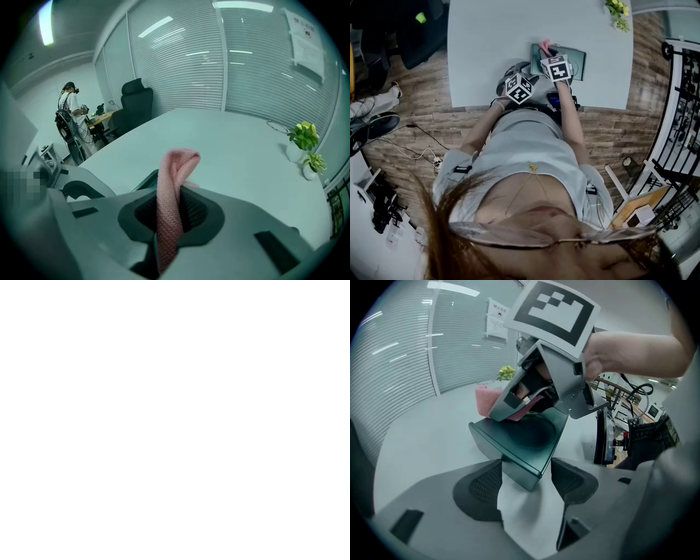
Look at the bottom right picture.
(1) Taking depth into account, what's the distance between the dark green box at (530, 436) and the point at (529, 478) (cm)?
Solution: 5.6 cm
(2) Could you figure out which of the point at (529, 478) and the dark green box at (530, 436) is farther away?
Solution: the dark green box at (530, 436)
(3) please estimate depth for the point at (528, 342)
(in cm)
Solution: 7.1 cm
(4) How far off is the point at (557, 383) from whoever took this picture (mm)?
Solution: 75 mm
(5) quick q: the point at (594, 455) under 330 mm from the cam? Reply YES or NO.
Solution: YES
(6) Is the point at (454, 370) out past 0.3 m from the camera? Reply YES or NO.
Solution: YES
